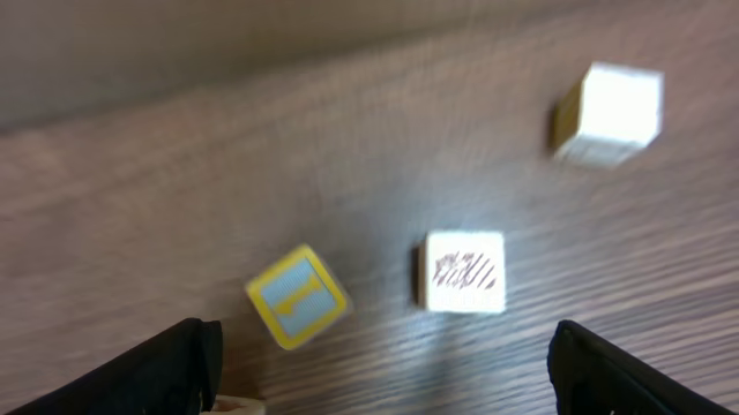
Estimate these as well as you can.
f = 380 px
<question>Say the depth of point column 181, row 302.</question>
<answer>17.6 centimeters.</answer>
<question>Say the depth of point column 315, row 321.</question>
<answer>14.2 centimeters.</answer>
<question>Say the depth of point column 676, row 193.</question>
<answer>18.0 centimeters.</answer>
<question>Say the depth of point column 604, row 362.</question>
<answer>7.1 centimeters.</answer>
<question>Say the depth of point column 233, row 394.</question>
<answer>16.5 centimeters.</answer>
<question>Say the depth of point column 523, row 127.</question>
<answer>19.1 centimeters.</answer>
